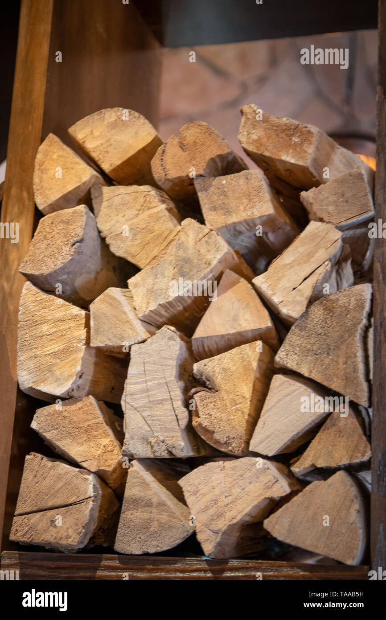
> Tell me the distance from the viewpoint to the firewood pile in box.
Approximately 102.2 cm.
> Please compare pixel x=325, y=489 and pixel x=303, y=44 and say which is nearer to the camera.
Pixel x=325, y=489.
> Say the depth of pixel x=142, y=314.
Approximately 104.4 cm.
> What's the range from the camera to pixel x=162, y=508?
Approximately 99.4 cm.
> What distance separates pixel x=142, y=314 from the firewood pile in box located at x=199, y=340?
Approximately 8.7 cm.
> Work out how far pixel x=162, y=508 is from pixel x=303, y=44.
Approximately 94.6 cm.
